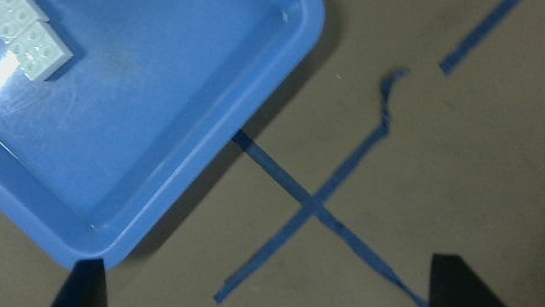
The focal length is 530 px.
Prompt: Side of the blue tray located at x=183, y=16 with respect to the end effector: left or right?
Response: Easy: left.

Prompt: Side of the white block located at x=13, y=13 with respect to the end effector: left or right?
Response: Easy: left.

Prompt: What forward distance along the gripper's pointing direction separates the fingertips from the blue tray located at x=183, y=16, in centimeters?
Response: 24.5 centimeters more.

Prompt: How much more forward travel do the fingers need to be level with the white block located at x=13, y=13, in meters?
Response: The white block located at x=13, y=13 is 0.238 meters ahead.

